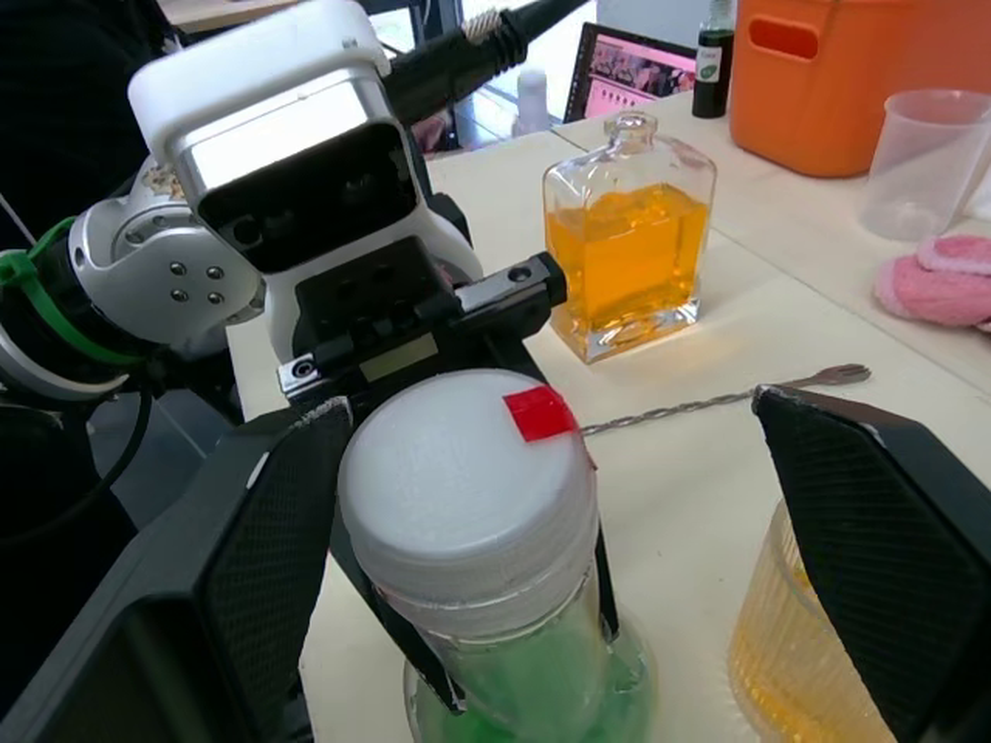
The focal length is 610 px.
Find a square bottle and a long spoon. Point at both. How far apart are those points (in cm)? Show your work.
Square bottle: pixel (630, 257), depth ≈ 35.6 cm
Long spoon: pixel (728, 400), depth ≈ 35.7 cm
Gap across the image ≈ 10.1 cm
Depth gap = 35.7 - 35.6 = 0.1 cm
Total distance = √(gap across the image² + depth gap²) = √(10.1² + 0.1²) = 10.1 cm
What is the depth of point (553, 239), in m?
0.37
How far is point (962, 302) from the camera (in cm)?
36.4
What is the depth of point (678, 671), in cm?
24.6
